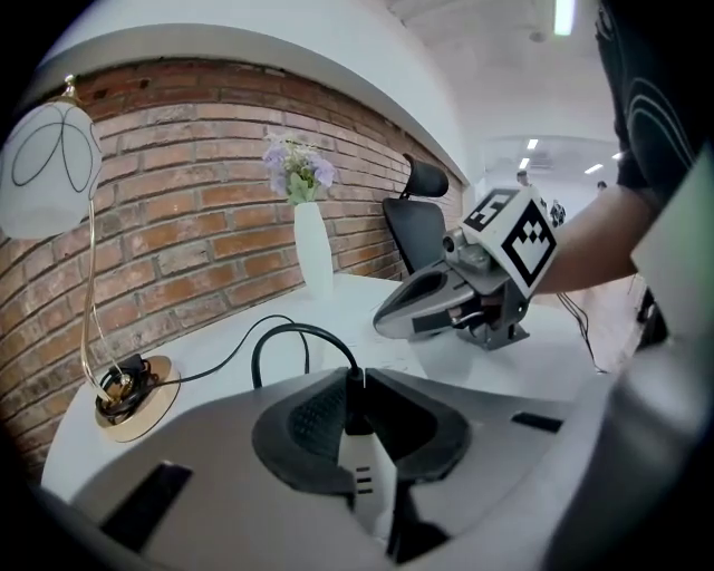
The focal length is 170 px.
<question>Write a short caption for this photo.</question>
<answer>Grippers working over a white table</answer>
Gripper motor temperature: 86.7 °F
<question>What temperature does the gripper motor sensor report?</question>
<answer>The gripper motor sensor reports 86.7 °F.</answer>
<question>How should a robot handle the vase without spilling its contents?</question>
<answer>Grip it gently around the body and keep it upright so the flowers stay in.</answer>
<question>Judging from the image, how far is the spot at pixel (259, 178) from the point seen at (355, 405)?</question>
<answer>49.2cm.</answer>
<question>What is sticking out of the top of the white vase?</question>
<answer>Purple and white flowers</answer>
